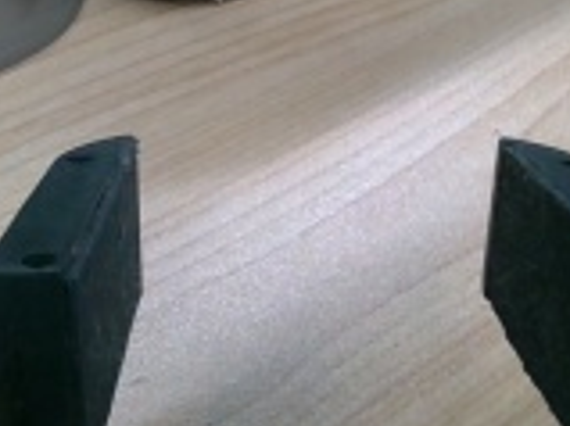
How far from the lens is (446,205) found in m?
0.152

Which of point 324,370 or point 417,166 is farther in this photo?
point 417,166

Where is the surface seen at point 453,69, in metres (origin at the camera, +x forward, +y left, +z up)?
(0.173, -0.037, 0.032)

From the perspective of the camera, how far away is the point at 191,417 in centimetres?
12.4

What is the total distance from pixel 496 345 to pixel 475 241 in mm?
21

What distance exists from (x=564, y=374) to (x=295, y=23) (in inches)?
4.42

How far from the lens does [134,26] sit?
170mm

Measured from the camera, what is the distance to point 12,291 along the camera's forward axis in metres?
0.070

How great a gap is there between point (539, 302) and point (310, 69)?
0.297 ft

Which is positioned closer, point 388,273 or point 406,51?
point 388,273

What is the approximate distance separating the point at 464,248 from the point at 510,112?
0.038 m

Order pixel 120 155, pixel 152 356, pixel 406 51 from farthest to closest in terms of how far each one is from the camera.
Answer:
pixel 406 51, pixel 152 356, pixel 120 155

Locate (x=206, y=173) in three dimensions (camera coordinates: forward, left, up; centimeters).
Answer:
(15.0, 1.5, 0.8)

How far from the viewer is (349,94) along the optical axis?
0.166 meters

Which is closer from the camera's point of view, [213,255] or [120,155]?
[120,155]

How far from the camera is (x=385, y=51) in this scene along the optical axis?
0.174 metres

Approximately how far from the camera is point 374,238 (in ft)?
0.479

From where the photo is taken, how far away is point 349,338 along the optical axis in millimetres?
134

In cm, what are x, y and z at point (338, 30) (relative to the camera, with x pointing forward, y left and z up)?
(17.6, -1.2, 4.2)

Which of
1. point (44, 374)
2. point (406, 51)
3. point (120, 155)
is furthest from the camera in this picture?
point (406, 51)

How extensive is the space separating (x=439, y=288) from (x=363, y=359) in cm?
2.0

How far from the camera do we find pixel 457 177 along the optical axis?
15.6 cm
